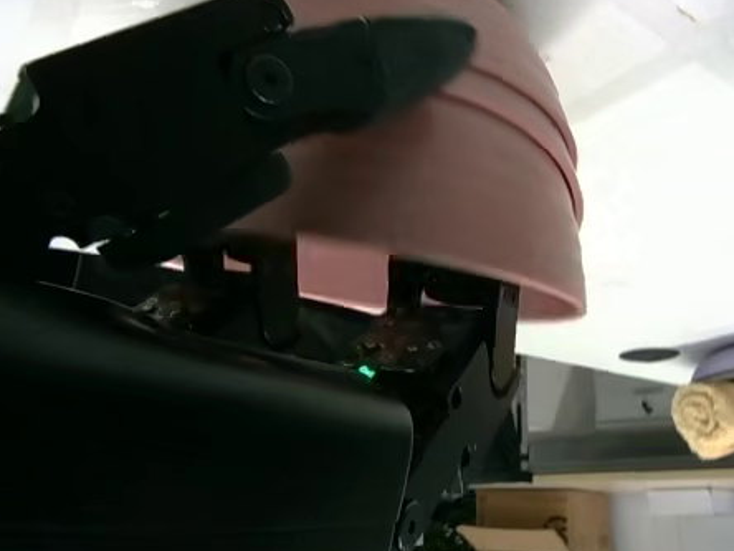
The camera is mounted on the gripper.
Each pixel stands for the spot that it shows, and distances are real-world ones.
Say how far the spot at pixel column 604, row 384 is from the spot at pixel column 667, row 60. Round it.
Around 1.71 m, point to point.
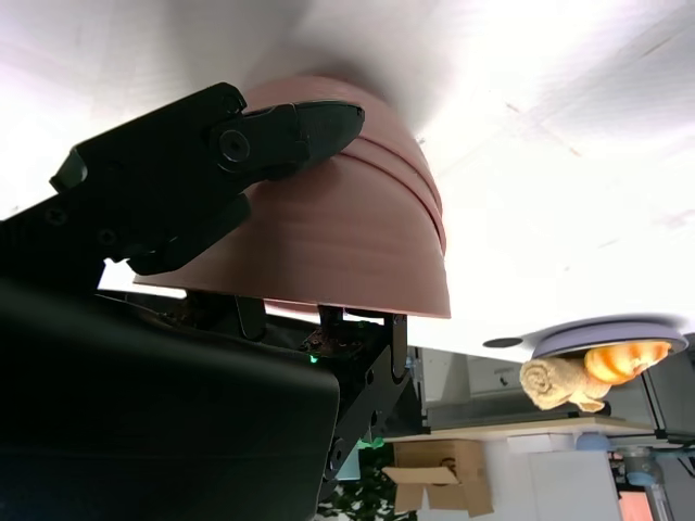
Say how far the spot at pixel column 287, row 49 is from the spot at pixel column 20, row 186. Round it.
Around 0.20 m, point to point.
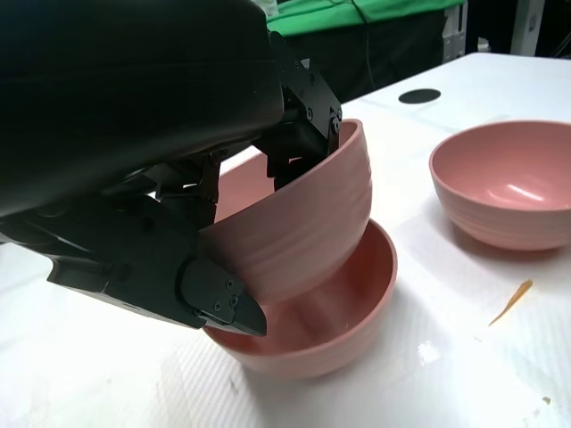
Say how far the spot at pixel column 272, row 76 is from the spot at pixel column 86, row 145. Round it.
Around 0.05 m, point to point.
